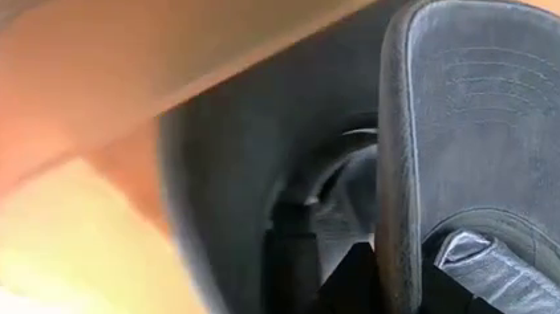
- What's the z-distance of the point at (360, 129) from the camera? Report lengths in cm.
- The camera is 14.4 centimetres from the point at (360, 129).
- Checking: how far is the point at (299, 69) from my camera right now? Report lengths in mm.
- 137 millimetres from the camera.
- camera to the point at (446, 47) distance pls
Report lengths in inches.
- 4.8 inches, roughly.
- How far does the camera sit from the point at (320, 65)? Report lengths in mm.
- Somewhere near 139 millimetres.
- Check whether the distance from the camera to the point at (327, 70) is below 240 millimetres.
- yep
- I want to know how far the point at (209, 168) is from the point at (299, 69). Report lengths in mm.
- Approximately 41 millimetres.
